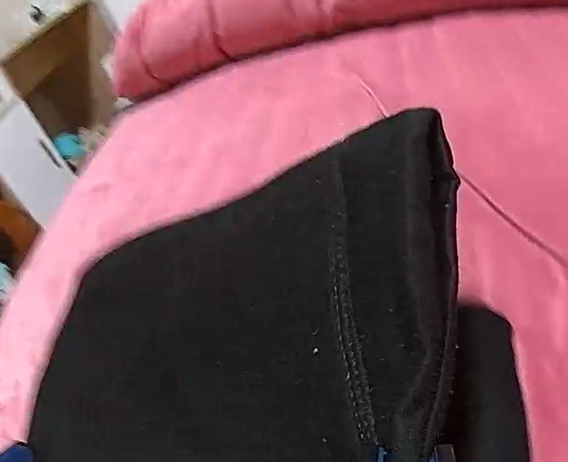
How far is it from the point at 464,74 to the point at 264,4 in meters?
0.322

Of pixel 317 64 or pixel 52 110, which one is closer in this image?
pixel 317 64

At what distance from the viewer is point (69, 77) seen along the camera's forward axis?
2149 millimetres

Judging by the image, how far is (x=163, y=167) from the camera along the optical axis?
543 mm

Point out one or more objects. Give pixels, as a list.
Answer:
- pants [267,349]

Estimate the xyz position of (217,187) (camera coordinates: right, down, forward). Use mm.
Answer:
(-63, -41, 445)

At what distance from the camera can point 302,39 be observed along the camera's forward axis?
662 mm

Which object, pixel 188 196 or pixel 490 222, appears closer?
pixel 490 222

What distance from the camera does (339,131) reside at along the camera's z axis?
42.8cm

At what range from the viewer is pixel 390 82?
0.469m

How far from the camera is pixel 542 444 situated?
0.558 ft

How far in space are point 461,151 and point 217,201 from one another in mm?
212

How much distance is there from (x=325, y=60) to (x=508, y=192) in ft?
1.223

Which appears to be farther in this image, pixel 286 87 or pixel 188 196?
pixel 286 87

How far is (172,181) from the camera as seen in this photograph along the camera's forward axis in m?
0.501

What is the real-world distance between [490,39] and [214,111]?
0.344 metres

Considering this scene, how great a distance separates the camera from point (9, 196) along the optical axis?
1.447 metres

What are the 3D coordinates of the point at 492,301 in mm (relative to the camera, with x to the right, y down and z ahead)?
(110, 36, 235)
